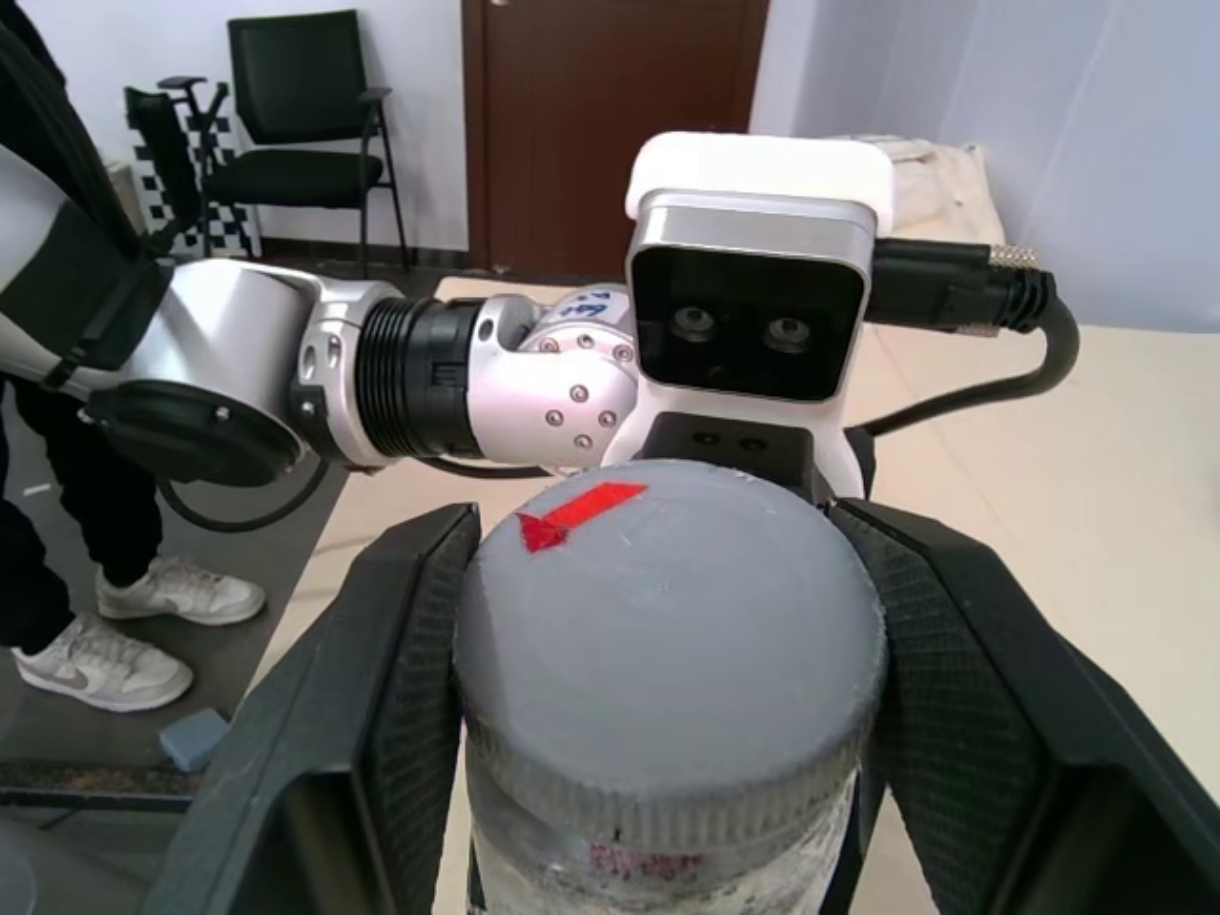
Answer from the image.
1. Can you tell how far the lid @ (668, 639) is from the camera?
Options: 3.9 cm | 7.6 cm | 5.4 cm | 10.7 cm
7.6 cm
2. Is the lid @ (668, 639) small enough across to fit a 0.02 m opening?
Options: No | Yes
No
